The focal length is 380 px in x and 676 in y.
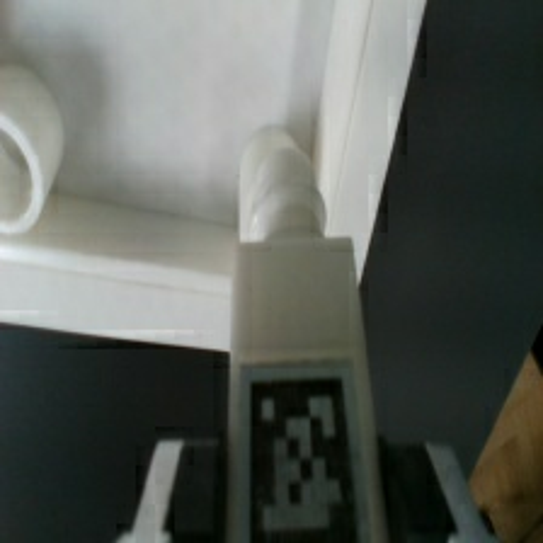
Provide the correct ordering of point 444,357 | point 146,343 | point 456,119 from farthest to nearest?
point 444,357 > point 146,343 > point 456,119

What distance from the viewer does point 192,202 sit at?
7.73 inches

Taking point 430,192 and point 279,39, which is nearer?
point 279,39

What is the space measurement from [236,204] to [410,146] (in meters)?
0.093

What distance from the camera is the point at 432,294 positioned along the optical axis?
0.237m

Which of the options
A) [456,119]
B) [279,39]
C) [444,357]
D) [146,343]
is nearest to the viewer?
[279,39]

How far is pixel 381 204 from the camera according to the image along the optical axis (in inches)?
8.30

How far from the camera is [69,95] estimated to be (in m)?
0.172

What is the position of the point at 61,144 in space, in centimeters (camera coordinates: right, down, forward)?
(-9.7, -3.2, 17.5)

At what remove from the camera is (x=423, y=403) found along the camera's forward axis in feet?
0.892

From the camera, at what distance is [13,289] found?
6.82 inches

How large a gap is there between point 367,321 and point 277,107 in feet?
0.330

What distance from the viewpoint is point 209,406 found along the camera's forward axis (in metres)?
0.251

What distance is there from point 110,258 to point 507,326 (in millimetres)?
243

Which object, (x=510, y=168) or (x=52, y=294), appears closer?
(x=52, y=294)

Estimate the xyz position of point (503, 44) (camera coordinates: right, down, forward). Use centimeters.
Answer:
(11.1, -6.1, 18.6)

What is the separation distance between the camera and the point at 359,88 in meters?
0.157

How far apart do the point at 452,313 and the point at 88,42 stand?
22.0cm

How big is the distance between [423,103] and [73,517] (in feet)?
0.908

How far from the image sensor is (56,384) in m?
0.231

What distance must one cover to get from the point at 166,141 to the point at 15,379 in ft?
0.429

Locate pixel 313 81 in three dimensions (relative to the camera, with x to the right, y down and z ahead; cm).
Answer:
(1.8, -4.9, 18.1)

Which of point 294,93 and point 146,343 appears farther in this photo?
point 146,343
